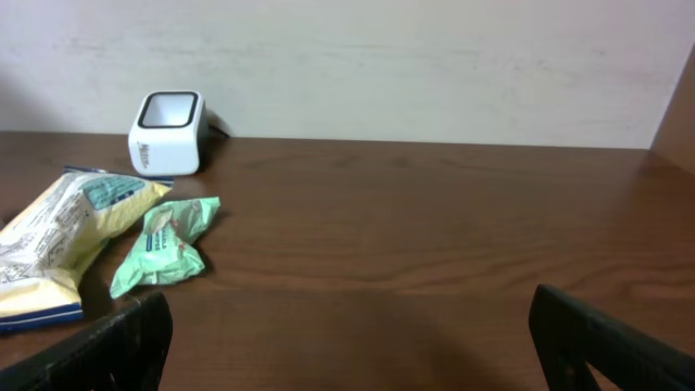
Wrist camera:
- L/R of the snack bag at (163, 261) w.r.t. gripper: Left
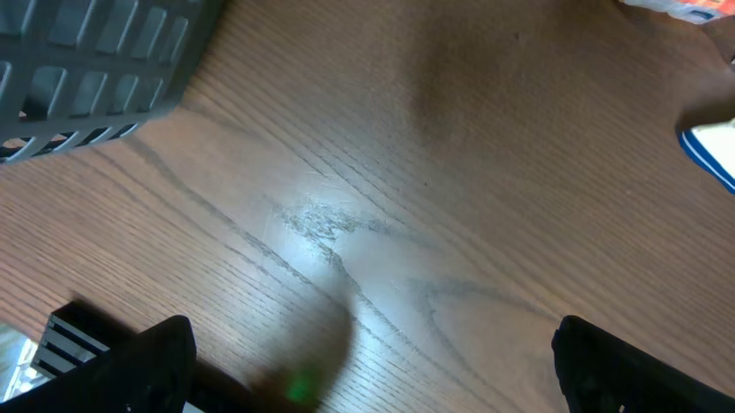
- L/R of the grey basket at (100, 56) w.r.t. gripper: Left
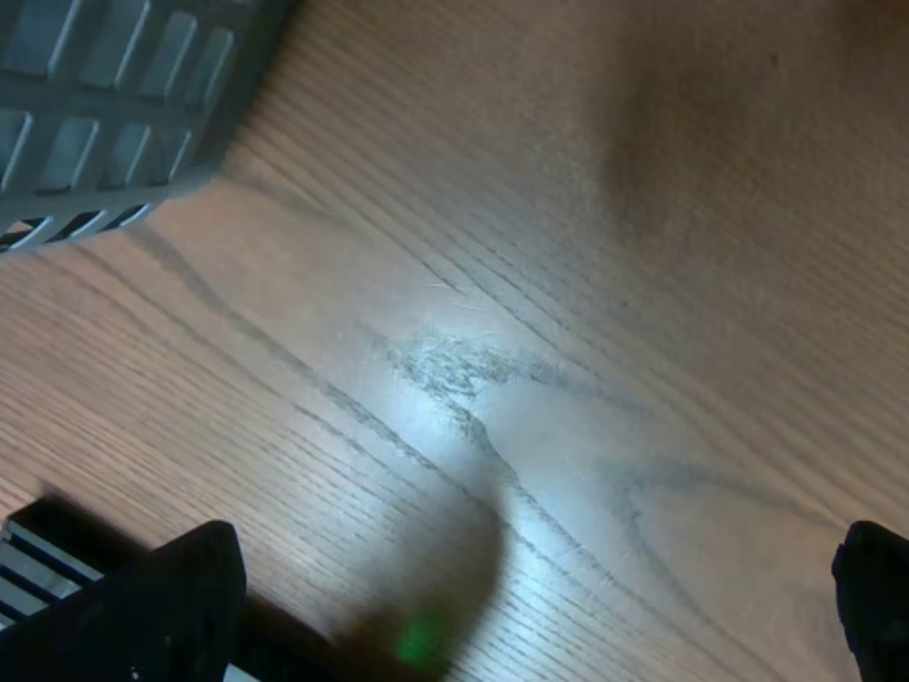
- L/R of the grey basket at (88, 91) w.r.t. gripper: Left
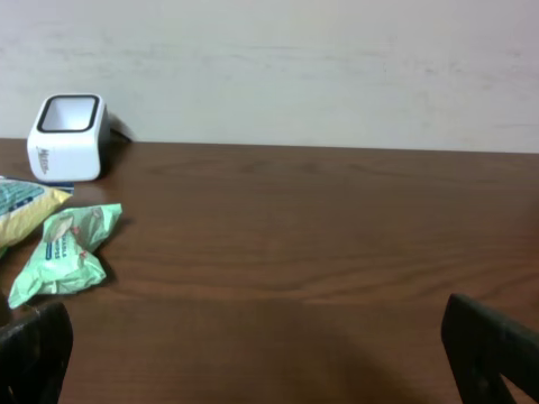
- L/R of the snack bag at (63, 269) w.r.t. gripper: Left
